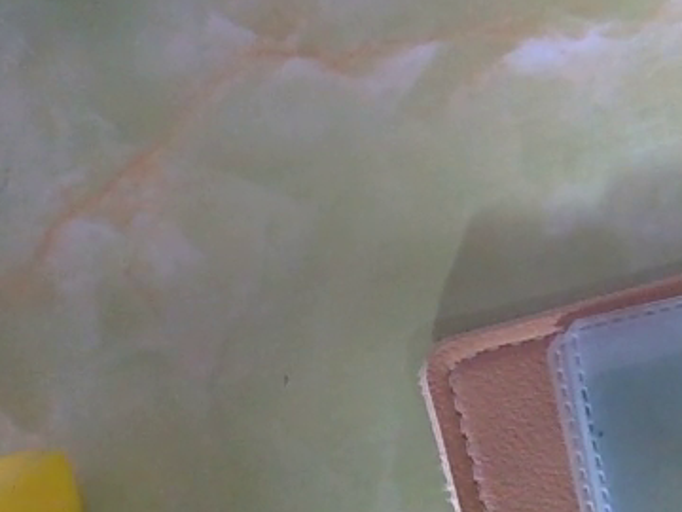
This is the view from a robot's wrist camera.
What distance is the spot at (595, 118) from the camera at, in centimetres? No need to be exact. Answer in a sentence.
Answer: It's roughly 10 cm from the lens.
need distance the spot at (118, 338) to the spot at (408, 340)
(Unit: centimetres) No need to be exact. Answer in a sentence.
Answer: They're about 4 cm apart.
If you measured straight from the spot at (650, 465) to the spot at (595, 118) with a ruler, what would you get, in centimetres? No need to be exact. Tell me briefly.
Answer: Roughly 5 cm in a straight line.
